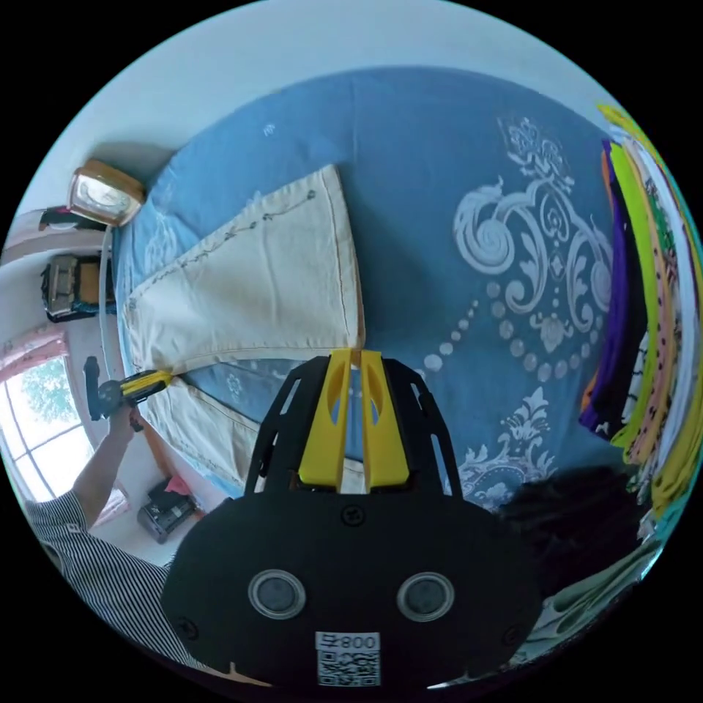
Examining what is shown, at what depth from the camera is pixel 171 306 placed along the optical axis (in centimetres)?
29.3

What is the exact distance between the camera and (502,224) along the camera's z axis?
14.3cm

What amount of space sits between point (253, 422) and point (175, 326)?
9.65 inches

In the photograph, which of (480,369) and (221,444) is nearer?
(480,369)

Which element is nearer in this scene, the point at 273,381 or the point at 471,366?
the point at 471,366

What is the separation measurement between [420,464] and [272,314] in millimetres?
234

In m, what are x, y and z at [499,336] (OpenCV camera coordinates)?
(0.147, -0.021, 0.174)

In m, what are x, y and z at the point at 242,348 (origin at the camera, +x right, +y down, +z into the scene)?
(-0.160, -0.014, 0.273)

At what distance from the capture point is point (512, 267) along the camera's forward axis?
0.152m

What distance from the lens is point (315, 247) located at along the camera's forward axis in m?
0.200

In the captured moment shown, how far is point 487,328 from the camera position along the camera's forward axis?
176 millimetres

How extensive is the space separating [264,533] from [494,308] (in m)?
0.227

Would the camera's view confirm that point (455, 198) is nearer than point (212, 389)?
Yes

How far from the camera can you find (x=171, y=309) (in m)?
0.295

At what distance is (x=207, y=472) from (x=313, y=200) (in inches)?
26.12

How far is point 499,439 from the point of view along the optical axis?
0.644ft

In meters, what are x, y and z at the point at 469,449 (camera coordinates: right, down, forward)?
(0.142, 0.111, 0.211)

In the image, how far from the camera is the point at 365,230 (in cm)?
18.5

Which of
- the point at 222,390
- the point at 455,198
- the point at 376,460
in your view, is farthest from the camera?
the point at 222,390

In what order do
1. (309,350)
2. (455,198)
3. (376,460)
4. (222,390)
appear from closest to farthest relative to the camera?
(376,460) → (455,198) → (309,350) → (222,390)

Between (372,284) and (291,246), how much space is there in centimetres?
10.5

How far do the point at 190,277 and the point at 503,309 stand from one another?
0.442 meters

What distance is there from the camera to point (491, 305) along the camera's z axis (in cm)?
16.9
